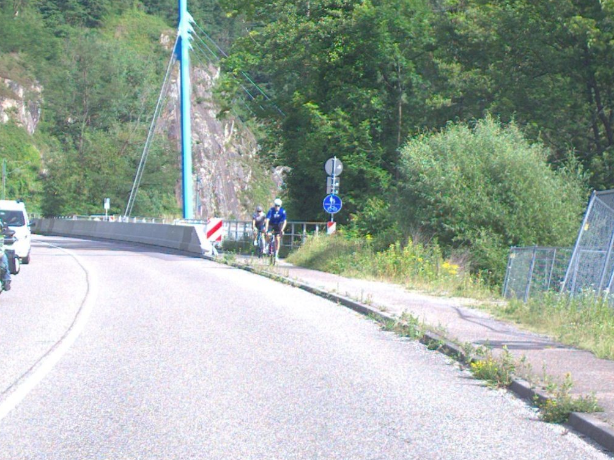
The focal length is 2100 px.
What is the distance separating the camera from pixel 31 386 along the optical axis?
59.7 feet

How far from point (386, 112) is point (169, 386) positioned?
174 ft

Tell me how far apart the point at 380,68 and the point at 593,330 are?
160ft

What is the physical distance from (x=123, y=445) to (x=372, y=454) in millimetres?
1708

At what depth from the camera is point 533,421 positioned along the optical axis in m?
15.6

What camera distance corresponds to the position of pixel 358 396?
17589 millimetres

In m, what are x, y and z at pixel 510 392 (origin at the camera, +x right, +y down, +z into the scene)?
(1.75, 1.39, 18.05)

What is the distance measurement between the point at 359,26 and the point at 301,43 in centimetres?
484

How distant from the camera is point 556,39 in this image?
67671mm

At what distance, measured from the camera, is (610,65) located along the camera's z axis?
2583 inches

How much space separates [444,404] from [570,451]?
3.30 m

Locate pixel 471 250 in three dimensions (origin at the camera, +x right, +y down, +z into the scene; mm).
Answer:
(3986, 486, 50664)

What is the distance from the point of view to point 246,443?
45.8 feet

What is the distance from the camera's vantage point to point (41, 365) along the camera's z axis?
67.4 ft

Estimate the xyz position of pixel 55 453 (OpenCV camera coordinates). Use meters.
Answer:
(-1.59, 1.41, 13.21)

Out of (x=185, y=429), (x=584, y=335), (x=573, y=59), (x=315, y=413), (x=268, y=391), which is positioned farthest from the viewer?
(x=573, y=59)

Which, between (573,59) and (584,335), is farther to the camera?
(573,59)

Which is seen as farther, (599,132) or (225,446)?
(599,132)

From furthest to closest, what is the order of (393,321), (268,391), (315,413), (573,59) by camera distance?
(573,59)
(393,321)
(268,391)
(315,413)

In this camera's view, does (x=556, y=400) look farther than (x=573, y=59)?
No

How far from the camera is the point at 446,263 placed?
4782cm

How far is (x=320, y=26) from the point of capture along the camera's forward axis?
7163cm

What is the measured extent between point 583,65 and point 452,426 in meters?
51.8
